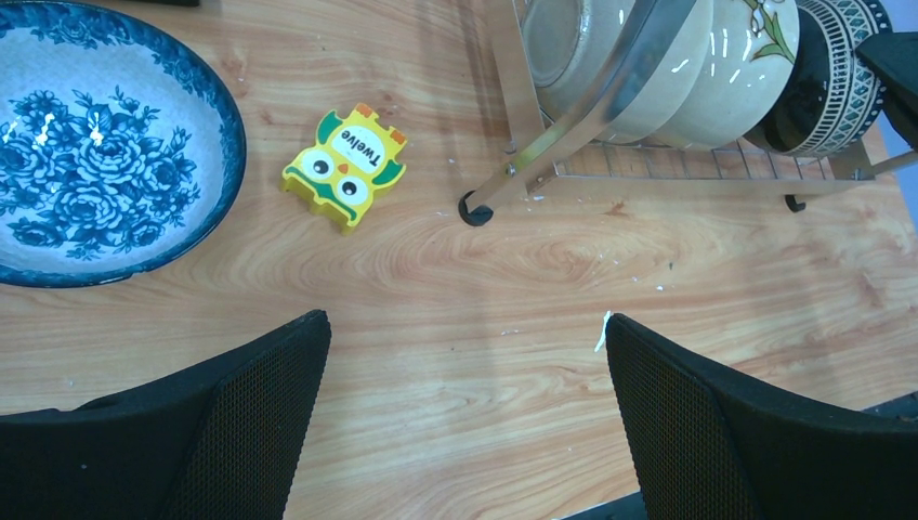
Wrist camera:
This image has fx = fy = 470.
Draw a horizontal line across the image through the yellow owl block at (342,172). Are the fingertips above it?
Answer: no
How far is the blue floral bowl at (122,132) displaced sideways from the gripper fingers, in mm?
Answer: 167 to the left
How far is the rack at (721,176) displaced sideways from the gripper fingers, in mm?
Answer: 237 to the right
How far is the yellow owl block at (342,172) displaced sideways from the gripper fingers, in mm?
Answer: 71 to the left
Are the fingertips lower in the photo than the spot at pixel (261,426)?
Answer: no
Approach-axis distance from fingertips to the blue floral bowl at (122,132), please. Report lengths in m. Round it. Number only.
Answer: 0.11
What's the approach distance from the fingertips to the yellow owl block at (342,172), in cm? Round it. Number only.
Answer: 12
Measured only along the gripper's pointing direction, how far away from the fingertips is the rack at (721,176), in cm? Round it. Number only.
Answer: 27
